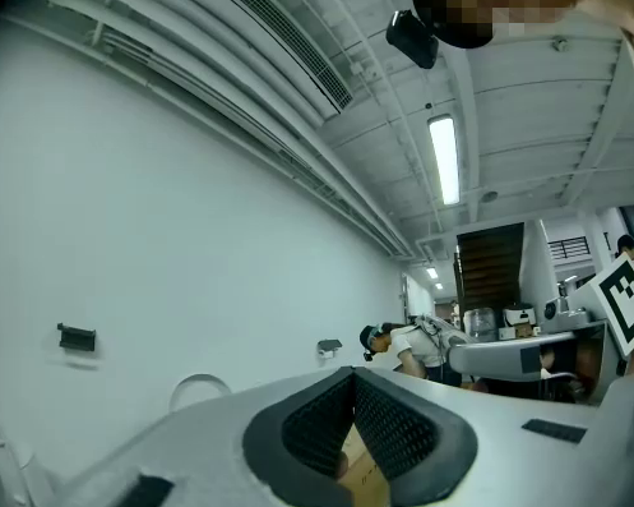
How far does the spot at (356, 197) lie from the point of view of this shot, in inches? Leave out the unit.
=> 82.9
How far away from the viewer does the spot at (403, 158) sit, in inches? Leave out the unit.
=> 73.3
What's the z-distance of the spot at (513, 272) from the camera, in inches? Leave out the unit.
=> 106.4
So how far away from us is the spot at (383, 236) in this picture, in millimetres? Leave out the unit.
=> 2996
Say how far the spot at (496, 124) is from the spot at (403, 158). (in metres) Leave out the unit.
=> 1.004
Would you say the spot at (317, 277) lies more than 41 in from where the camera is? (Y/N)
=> Y.
